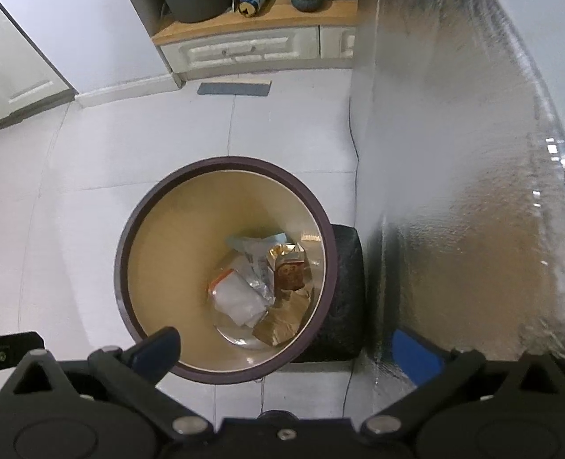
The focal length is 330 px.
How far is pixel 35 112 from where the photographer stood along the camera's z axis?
1.155 metres

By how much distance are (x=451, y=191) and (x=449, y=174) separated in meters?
0.012

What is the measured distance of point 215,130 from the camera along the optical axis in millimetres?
988

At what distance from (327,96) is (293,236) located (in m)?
0.660

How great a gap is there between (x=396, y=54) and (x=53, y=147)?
131.1 cm

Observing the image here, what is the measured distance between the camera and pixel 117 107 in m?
1.085

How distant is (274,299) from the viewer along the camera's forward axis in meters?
0.524

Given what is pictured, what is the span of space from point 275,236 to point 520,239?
16.24 inches

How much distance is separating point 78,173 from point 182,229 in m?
0.866

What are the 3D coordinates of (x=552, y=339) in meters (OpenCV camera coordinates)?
(0.100, 0.039, 0.087)

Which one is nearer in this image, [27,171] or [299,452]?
[299,452]

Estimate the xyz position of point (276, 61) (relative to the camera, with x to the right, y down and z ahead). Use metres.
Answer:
(-0.023, -0.547, 0.981)

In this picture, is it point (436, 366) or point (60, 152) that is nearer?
point (436, 366)

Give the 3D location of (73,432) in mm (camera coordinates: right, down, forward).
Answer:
(-40, 37, 44)

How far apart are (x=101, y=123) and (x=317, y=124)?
2.626ft

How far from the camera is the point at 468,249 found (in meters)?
0.176

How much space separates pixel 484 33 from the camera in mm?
132

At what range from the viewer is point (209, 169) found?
1.226 ft

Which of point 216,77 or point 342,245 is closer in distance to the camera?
point 342,245

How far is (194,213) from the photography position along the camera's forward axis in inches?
17.05

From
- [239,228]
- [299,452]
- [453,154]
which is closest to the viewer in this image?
[299,452]

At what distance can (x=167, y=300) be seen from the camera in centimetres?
41.3

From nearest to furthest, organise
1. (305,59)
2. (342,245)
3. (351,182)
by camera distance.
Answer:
(342,245) < (351,182) < (305,59)
